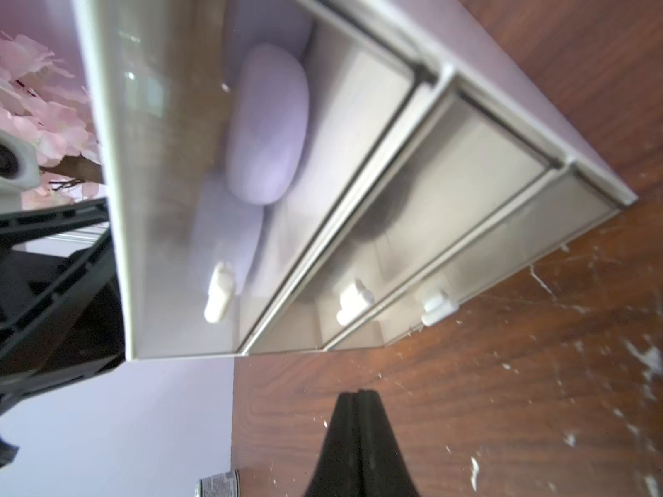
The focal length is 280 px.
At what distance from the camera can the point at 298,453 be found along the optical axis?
306 millimetres

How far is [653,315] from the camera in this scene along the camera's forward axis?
3.35 inches

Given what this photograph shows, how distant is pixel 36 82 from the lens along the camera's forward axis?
0.329m

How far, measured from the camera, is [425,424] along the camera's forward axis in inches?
6.27

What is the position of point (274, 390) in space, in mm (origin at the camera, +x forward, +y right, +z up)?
(402, -80, -190)

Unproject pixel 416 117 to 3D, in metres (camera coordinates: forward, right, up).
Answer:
(0.061, 0.019, 0.027)

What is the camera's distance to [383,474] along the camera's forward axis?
0.060 metres

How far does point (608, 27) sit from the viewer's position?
106mm

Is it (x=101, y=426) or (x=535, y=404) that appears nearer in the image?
(x=535, y=404)

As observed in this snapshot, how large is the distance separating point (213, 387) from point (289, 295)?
672 mm

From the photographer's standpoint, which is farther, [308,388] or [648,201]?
[308,388]

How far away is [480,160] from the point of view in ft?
0.236

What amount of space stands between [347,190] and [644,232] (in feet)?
0.342

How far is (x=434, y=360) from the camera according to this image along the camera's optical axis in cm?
15.9

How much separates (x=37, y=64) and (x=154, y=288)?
40.7 centimetres

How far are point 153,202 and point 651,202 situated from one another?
15.8 cm

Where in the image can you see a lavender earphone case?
[267, 124]
